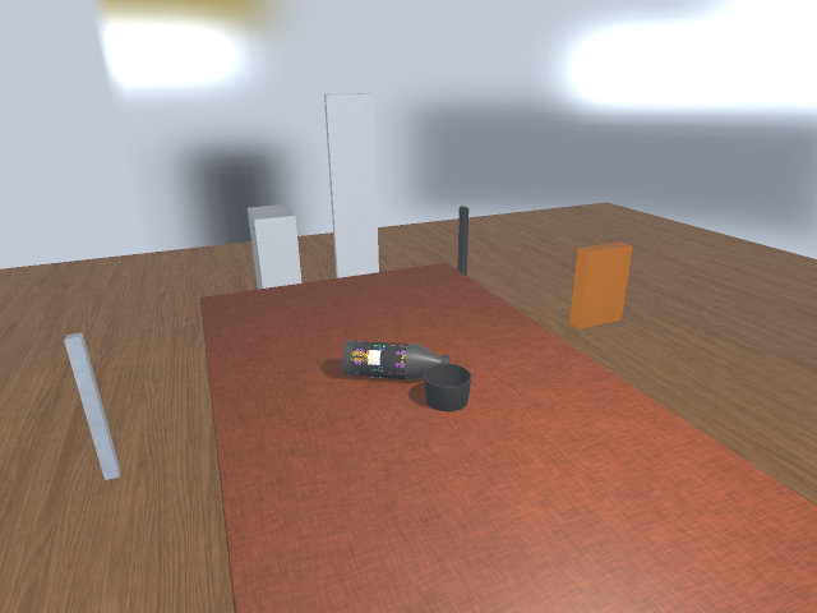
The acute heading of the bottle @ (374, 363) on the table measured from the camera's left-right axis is 8°.
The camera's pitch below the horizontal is 23°.
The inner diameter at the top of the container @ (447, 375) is 7.2 centimeters.
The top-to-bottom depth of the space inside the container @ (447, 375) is 3.8 centimeters.
